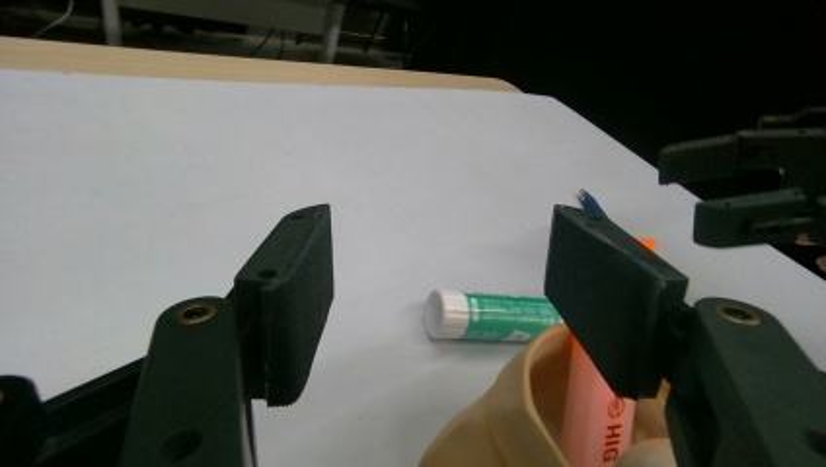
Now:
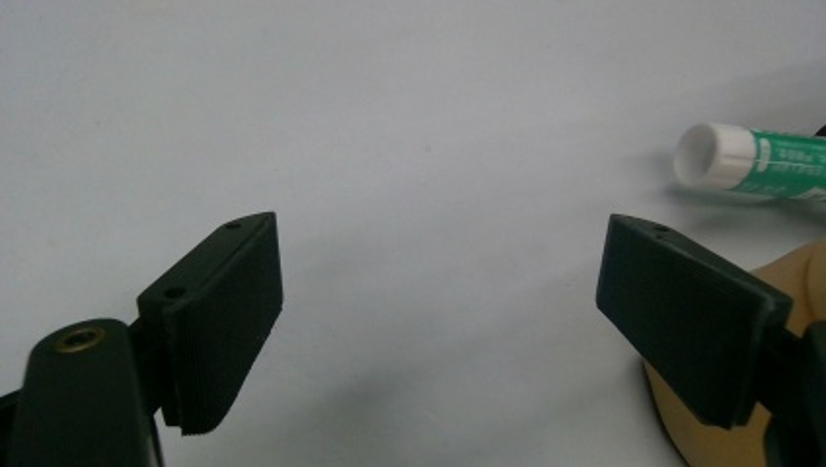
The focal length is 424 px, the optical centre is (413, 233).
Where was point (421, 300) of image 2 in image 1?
hidden
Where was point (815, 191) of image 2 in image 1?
[517, 333]
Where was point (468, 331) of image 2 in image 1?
out of view
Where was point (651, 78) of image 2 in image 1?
[419, 245]
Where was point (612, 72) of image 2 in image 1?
[389, 240]
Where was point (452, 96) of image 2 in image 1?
hidden
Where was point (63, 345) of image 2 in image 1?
on the gripper
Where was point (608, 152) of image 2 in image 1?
[378, 307]
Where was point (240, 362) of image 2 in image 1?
on the gripper
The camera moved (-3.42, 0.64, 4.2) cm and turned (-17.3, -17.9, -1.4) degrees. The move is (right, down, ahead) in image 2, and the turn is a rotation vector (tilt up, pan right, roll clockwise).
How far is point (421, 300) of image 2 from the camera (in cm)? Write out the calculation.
Match in image 1: hidden, so can't triangulate
Estimated depth ~ 14.6 cm
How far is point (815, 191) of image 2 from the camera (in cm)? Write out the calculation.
Match in image 1: (517, 333)
Lens distortion: small
With the camera's turn undone = (517, 333) rotated by (17.3, 17.9, 1.4) degrees = (669, 211)
Parallax in x = 669 - 815 = -146 px
Pixels from centre = 669 - 413 = 256 px
Depth = (focal length * move right - pixels from centre * move ahead) / parallax = (424 * (-3.42) - 256 * 4.2) / (-146) = (-1450.08 - 1075.2) / (-146) = -2525.28 / (-146) = 17.3 cm
